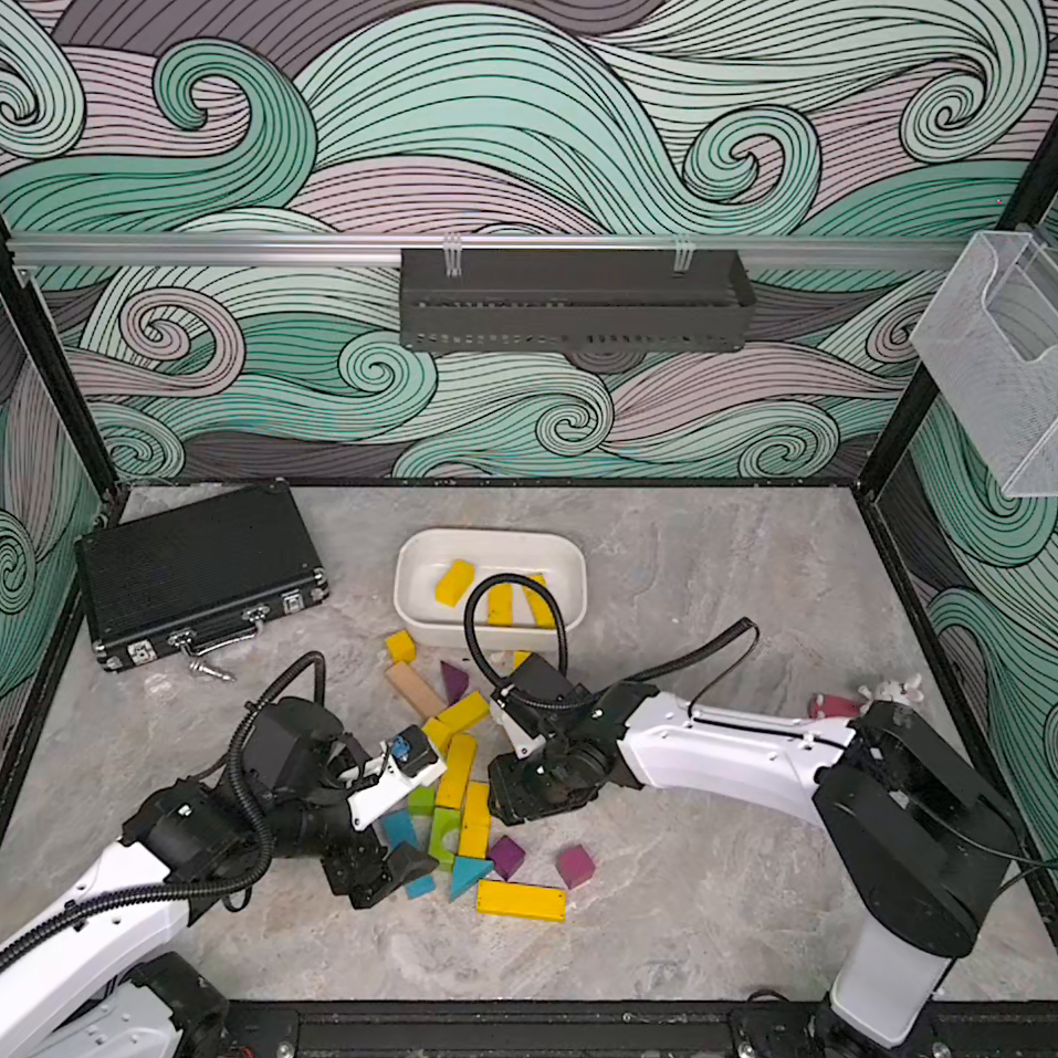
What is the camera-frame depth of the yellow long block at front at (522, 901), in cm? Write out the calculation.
Edge pixels: (476, 897), (568, 905)
Real size ≈ 9.5 cm
Size in the image = sqrt((568 - 476)^2 + (905 - 897)^2) = 92 px
Focal length ≈ 800 px
Depth = focal length * real size / size in the image = 800 * 9.5 / 92 = 82.6 cm
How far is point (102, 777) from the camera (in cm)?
93.1
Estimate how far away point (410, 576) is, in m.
1.101
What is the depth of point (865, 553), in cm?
115.7
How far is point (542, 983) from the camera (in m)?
0.793
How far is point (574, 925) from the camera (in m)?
0.824
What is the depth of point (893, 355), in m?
1.106
